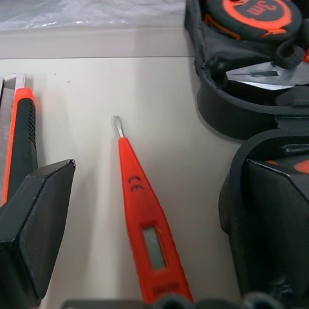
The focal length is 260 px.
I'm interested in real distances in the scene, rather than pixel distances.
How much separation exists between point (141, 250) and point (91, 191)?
4.1cm

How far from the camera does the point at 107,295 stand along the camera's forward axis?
0.327ft

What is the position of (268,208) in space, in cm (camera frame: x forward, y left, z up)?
(8.7, -3.8, -1.8)

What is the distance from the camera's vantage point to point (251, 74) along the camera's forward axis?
0.477 feet

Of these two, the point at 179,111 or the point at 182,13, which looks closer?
the point at 179,111

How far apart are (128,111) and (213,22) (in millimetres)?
85

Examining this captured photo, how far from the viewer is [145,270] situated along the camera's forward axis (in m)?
0.096

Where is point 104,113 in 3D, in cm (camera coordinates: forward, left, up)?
(15.4, 3.1, 2.5)

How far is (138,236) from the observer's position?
0.337ft

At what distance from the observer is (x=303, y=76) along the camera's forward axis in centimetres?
14.4

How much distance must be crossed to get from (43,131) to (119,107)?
48 mm

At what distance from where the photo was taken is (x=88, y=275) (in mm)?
103

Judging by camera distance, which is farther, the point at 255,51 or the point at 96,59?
the point at 96,59

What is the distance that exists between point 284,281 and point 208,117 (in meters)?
0.088

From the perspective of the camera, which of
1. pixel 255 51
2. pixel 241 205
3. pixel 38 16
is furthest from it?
pixel 38 16

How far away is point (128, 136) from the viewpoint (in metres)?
0.144

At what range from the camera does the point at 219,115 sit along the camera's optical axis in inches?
5.31
